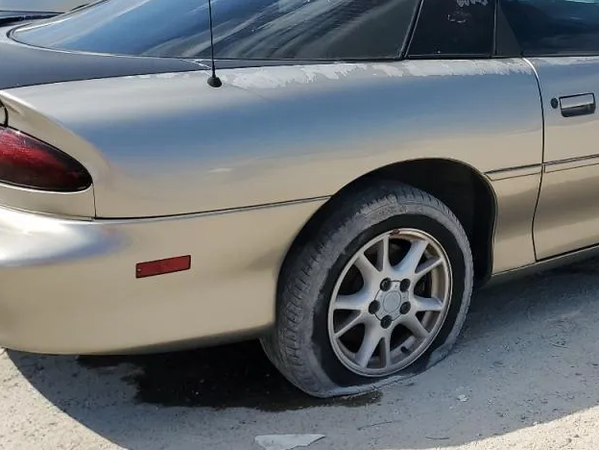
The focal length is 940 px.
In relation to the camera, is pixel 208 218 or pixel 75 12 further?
pixel 75 12

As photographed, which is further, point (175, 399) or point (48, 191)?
point (175, 399)

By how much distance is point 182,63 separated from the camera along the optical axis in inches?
113

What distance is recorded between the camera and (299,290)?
2839 mm

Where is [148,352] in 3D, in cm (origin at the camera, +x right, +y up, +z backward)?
(-42, -35, -273)

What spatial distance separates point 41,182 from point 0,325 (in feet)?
1.32

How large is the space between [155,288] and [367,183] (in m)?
0.74

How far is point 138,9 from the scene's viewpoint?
11.2 feet

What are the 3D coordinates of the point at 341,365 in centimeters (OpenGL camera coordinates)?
(14, -44, -303)

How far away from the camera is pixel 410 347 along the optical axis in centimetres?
319

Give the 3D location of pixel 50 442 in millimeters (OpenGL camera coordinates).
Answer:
(-717, -626, -2880)

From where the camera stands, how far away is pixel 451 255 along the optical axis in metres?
3.13

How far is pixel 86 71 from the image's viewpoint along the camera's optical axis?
276 centimetres

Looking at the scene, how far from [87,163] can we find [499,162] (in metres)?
1.37

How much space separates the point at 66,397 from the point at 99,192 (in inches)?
36.6

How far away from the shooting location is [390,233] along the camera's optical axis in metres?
2.96

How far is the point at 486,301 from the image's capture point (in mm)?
3841

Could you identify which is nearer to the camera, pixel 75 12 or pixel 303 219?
pixel 303 219

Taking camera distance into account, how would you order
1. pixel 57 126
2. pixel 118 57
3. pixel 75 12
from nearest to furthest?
pixel 57 126
pixel 118 57
pixel 75 12

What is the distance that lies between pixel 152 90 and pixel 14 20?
5.01 ft

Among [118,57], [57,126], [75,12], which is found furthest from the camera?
[75,12]

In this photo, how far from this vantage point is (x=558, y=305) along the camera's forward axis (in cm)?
376

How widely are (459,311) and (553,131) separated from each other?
2.32 feet
